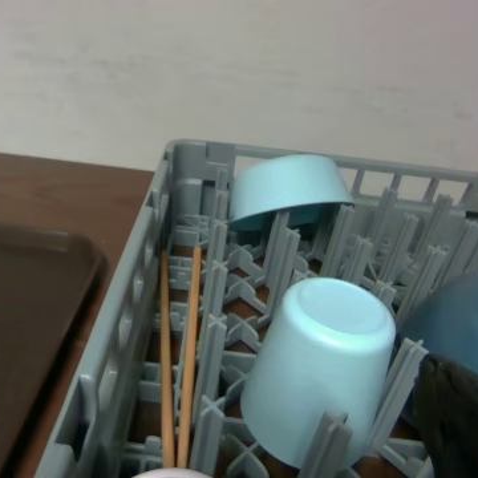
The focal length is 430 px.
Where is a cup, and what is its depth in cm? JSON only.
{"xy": [318, 373], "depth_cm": 20.5}
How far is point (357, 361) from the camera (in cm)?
19.9
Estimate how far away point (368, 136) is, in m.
0.568
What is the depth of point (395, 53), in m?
0.518
